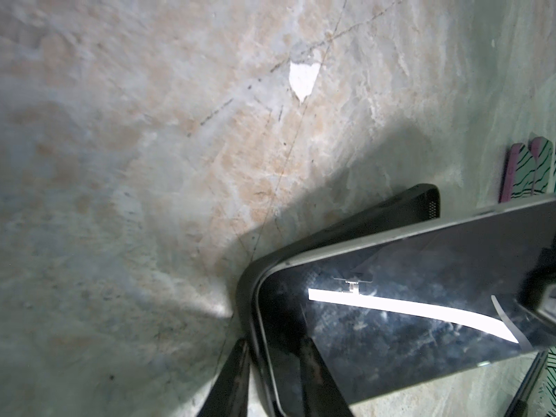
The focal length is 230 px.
<question>Give me the range from the camera to the white chip. Use centimetres.</question>
<answer>10.6</answer>
<question>How far is the white chip displaced vertically from the end effector's aim, in the end effector frame, in centimetres?</question>
<answer>9.2 up</answer>
<question>how far left-right is the white chip relative to the hand
Use centimetres.</question>
<answer>1.5 right</answer>
